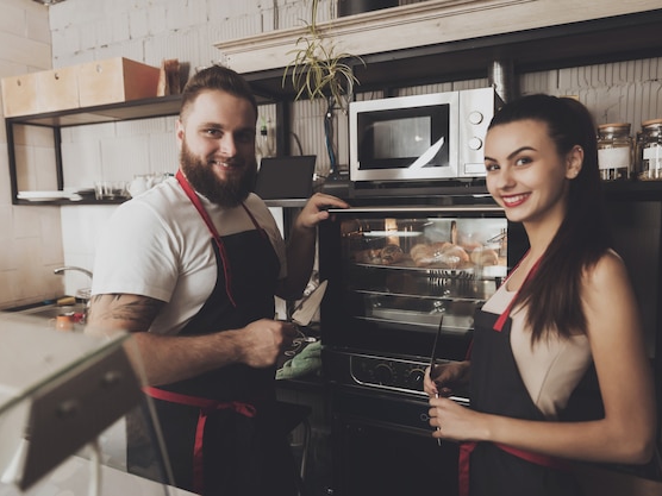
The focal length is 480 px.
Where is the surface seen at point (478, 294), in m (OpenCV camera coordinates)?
(0.58, 0.18, 1.88)

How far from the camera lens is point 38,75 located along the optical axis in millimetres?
2895

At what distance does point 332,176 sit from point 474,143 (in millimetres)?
648

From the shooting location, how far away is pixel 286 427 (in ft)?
5.63

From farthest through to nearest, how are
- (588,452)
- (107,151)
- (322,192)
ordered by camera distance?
(107,151), (322,192), (588,452)

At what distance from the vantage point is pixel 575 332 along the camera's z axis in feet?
3.55

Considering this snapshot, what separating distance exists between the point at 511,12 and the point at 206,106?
109 centimetres

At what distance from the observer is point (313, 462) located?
2698 mm

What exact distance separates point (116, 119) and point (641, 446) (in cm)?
321

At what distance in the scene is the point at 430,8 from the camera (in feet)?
5.68

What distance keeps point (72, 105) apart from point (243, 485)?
241 cm

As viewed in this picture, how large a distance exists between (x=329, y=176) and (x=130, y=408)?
168 centimetres

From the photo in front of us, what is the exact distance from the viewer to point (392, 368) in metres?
1.87

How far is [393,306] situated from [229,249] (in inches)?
32.5

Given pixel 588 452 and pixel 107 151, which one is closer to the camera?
pixel 588 452

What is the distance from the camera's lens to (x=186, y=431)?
1.40m

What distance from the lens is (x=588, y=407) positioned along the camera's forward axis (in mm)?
1718

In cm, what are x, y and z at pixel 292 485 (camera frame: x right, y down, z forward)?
(-12, 74, 149)

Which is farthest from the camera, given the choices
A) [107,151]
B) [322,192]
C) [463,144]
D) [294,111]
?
[107,151]

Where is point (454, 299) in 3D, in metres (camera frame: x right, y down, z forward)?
(0.49, 0.20, 1.89)

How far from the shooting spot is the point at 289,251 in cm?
193

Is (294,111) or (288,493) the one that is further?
(294,111)

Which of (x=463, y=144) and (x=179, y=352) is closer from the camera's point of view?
(x=179, y=352)
